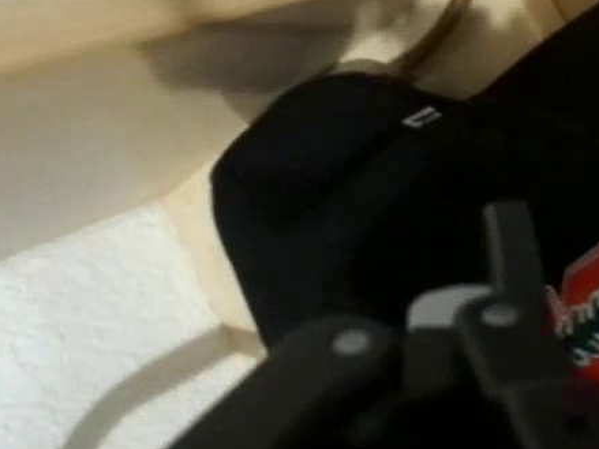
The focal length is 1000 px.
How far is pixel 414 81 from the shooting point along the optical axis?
13.75 inches

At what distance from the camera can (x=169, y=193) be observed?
0.491 meters

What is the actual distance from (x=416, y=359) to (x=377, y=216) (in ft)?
0.522

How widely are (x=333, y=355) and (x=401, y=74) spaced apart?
0.778 ft

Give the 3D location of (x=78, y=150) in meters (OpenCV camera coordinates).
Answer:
(-0.066, -0.023, 0.318)

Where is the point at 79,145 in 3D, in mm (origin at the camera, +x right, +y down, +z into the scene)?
(-64, -24, 312)

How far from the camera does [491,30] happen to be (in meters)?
0.323

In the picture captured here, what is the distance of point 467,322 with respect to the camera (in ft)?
0.408

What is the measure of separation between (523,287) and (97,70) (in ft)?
0.461

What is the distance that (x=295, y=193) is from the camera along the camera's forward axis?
306 mm

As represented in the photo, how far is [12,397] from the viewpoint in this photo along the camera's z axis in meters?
0.446

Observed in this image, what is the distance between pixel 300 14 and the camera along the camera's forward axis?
28.0 centimetres

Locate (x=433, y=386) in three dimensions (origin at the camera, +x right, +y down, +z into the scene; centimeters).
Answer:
(1.6, 2.0, 12.1)

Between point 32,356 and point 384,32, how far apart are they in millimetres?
213

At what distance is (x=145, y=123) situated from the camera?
0.324 m

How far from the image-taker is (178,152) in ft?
1.299

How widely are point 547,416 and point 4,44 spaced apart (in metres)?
0.158
